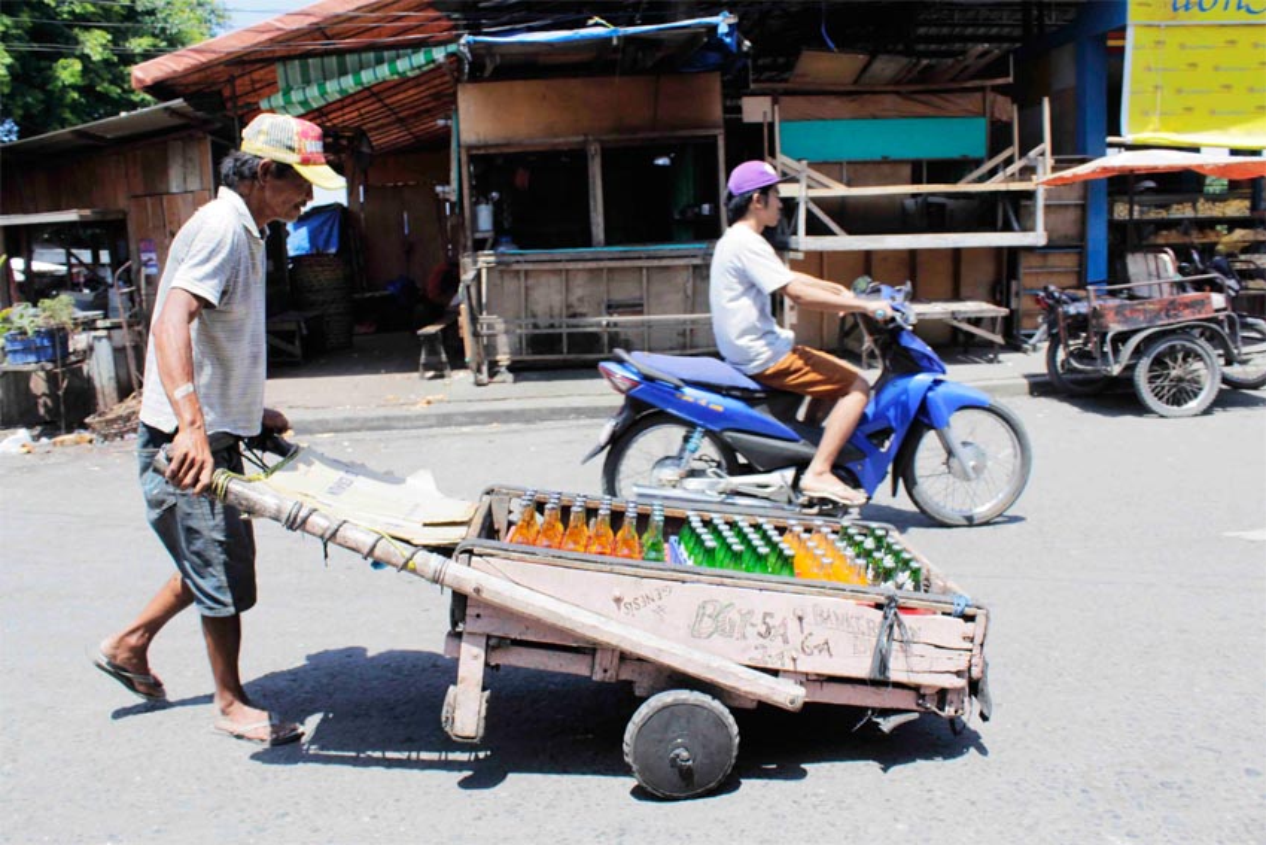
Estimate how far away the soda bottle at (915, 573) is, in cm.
349.8
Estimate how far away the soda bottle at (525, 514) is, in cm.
369.7
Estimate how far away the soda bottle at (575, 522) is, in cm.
367.2
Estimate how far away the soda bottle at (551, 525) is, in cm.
367.6
